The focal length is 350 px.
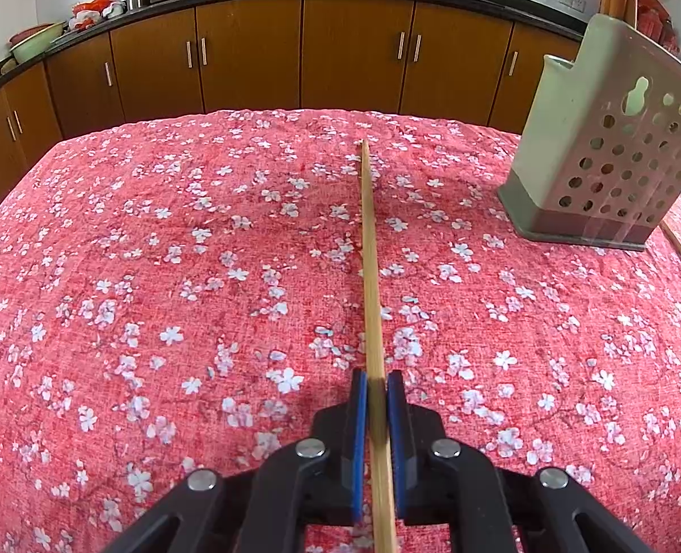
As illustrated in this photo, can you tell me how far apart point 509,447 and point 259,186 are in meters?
0.20

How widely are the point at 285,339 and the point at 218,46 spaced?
51.11 inches

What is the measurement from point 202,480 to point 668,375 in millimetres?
225

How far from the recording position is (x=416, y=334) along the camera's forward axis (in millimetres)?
145

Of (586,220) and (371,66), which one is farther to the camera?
(371,66)

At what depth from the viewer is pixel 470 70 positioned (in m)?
1.10

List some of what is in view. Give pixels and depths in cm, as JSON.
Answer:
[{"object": "chopstick", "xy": [371, 267], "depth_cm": 16.2}]

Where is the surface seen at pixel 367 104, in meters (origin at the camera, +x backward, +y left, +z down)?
(-1.231, -0.090, -0.665)

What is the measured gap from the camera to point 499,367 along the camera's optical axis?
135 mm

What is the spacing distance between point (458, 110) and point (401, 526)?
144.0 cm

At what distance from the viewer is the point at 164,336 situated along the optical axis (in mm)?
140

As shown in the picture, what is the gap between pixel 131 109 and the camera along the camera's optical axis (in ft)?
3.74

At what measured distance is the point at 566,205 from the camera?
17.6 centimetres

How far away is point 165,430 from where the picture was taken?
11.2 centimetres

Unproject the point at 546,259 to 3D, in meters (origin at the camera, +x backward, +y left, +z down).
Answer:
(-0.182, -0.122, -0.012)

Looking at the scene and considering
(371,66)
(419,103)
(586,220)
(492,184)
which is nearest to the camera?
(586,220)

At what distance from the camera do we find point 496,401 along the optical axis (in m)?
0.12

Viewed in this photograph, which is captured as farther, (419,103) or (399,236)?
(419,103)
